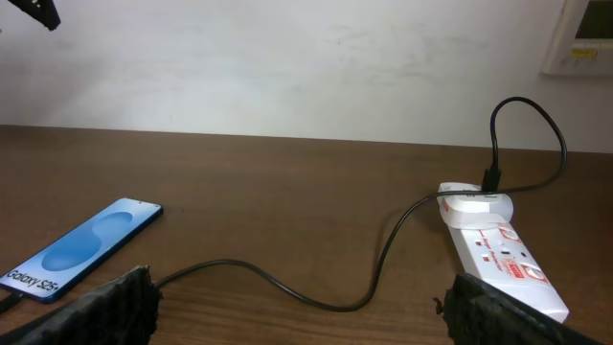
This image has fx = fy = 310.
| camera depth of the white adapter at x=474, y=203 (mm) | 335 |
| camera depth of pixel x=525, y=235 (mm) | 374 |
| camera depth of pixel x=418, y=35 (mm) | 524 |
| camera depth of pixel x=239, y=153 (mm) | 571 |
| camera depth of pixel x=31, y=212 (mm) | 415 |
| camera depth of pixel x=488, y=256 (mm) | 305 |
